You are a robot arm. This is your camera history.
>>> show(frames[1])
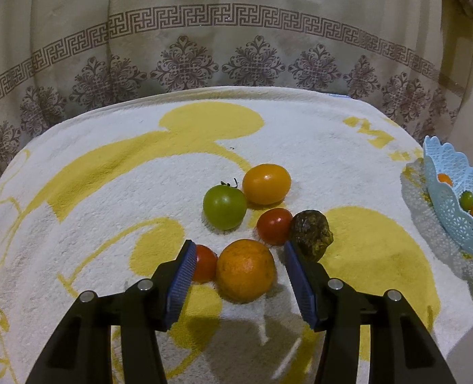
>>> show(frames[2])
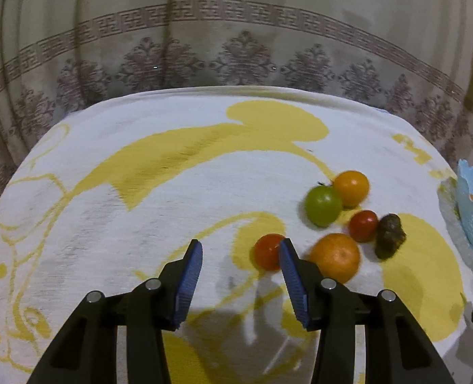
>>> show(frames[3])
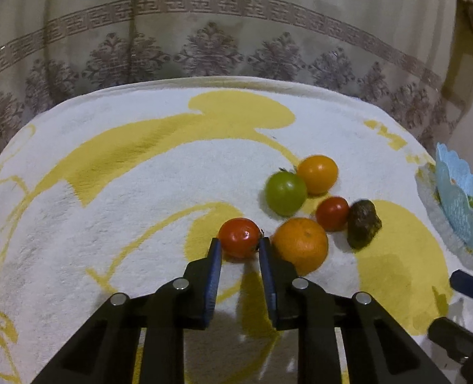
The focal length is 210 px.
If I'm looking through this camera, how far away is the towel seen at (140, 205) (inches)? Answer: The towel seen at (140, 205) sits about 6.0 inches away.
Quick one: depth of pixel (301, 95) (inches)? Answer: Its depth is about 13.5 inches.
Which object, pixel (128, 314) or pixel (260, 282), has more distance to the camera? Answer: pixel (260, 282)
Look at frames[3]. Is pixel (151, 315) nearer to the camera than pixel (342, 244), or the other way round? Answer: Pixel (151, 315).
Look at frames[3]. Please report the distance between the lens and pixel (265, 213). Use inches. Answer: 6.5 inches.
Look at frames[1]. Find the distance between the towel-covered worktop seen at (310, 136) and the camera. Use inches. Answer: It's about 10.3 inches away.
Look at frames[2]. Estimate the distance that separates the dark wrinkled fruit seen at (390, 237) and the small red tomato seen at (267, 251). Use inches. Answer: Just about 4.1 inches.
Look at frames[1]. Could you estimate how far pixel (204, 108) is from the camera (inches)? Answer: Close to 12.3 inches.
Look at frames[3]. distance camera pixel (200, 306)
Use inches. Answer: It's about 2.7 inches away.
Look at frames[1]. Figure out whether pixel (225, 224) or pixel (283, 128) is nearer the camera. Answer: Going with pixel (225, 224).
